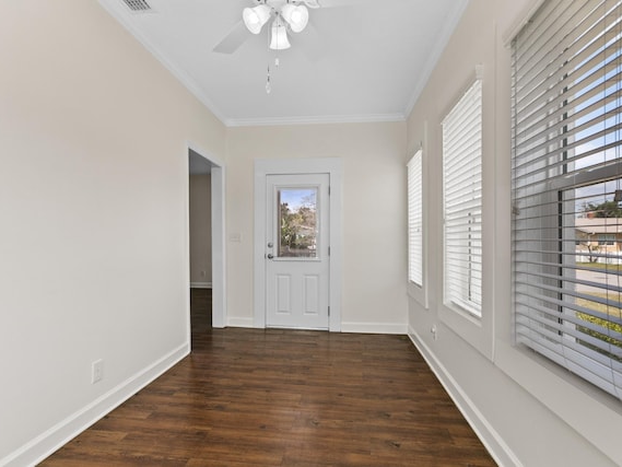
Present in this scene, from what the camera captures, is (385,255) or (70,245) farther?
(385,255)

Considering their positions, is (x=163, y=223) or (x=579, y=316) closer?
(x=579, y=316)

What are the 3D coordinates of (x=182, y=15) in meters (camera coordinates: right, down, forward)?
(-0.87, -1.47, 2.29)

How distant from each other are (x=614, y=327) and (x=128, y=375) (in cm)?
273

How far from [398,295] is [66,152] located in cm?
348

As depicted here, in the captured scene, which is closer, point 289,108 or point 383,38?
point 383,38

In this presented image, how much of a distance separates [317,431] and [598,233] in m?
1.73

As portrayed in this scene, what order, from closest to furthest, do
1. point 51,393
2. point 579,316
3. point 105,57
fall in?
point 579,316 < point 51,393 < point 105,57

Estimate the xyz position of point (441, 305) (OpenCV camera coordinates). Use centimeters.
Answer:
(101, 56, 264)

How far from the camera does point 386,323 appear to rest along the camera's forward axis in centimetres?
410

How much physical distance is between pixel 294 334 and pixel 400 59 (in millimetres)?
3042

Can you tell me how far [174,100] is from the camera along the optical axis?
300 centimetres

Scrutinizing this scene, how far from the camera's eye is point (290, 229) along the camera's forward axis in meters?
4.24

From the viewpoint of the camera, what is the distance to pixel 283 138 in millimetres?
4225

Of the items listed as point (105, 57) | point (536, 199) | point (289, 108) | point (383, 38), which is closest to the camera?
point (536, 199)

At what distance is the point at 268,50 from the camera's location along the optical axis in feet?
8.89

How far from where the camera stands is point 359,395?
97.3 inches

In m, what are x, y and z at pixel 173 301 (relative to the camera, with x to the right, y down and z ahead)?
(-1.24, 0.61, 3.04)

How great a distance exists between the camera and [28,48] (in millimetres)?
1649

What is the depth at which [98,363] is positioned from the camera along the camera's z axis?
2120mm

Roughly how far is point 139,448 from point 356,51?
10.0 feet

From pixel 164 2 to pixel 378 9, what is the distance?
1377mm

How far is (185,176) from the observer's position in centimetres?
321
